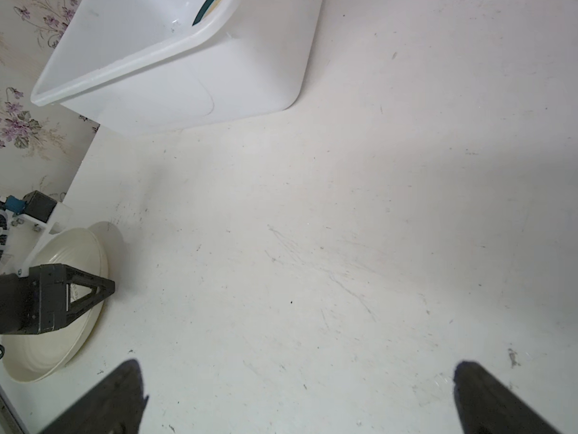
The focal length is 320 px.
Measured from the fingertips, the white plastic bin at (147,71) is 35.2 cm away.
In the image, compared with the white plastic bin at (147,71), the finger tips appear lower.
